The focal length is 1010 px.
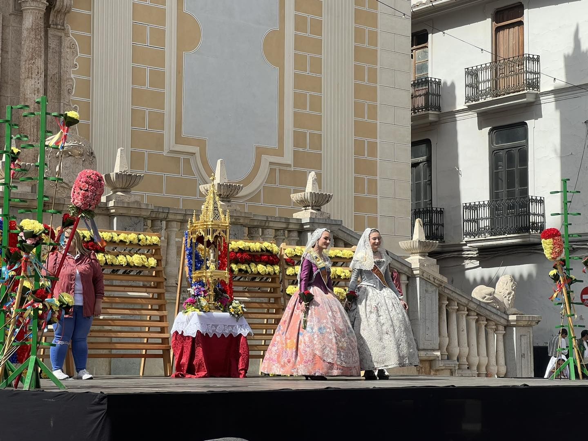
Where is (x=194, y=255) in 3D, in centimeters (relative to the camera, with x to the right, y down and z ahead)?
(-109, 38, 1107)

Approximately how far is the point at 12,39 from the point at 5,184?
314 inches

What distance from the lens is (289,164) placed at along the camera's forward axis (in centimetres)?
1684

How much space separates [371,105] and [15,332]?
11.5 metres

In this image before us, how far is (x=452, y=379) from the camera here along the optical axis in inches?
386

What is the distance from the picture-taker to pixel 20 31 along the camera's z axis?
14.7 m

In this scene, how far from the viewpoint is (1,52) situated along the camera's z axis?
14.5 m

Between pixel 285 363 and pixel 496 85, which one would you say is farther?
pixel 496 85

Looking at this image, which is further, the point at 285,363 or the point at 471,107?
the point at 471,107

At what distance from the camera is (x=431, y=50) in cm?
2608

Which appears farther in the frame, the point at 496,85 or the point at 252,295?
the point at 496,85

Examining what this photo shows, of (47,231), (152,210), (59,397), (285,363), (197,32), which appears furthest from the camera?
(197,32)

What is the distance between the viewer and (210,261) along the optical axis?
11.0 m

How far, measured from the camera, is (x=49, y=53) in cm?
1470

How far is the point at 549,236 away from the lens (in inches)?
446

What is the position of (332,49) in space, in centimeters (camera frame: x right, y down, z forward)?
(68, -297, 1761)

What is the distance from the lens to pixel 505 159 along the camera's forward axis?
24344mm

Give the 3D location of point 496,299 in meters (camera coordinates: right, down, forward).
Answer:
(2.99, 1.18, 15.01)

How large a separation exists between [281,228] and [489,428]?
611 centimetres

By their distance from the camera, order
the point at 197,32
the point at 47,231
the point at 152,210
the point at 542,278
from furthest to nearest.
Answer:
the point at 542,278, the point at 197,32, the point at 152,210, the point at 47,231

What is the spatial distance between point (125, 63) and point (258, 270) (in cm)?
474

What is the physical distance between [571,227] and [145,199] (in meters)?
11.2

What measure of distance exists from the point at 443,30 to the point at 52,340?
58.7 feet
